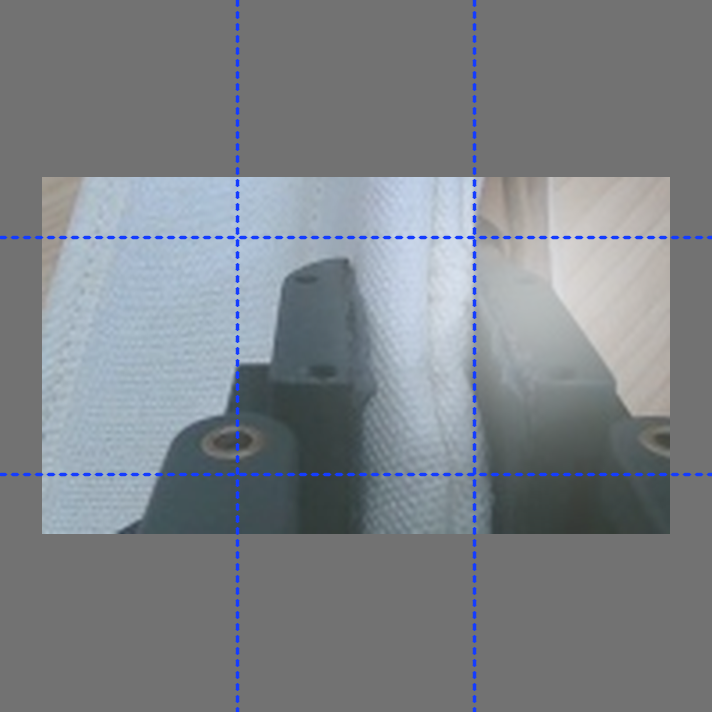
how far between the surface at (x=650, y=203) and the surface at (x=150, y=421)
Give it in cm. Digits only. 16.2
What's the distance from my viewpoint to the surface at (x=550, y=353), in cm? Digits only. 8.6
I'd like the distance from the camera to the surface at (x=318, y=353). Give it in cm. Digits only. 8.6
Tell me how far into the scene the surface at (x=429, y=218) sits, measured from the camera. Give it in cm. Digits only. 11.1
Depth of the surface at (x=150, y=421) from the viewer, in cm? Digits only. 16.8
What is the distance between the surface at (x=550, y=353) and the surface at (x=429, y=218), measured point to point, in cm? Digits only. 3.3
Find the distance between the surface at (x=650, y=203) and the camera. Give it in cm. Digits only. 23.5
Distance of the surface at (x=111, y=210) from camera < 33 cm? Yes
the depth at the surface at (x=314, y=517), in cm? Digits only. 8.4
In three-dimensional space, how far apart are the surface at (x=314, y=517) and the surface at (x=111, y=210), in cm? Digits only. 13.3
